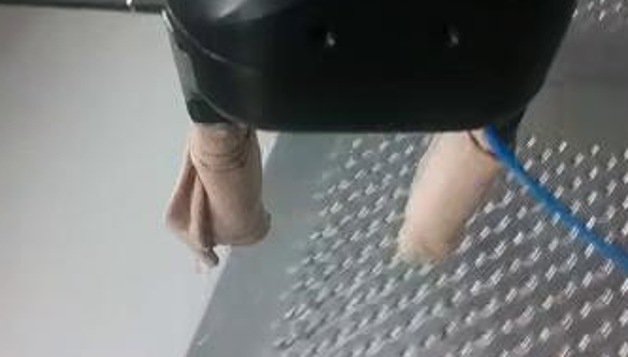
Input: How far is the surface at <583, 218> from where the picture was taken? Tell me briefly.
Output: Roughly 359 mm.
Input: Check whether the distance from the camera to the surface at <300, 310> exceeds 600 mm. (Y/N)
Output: N
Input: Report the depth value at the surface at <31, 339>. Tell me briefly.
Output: 1164 mm from the camera.
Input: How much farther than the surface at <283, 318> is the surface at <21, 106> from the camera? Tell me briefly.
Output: 1243 mm.
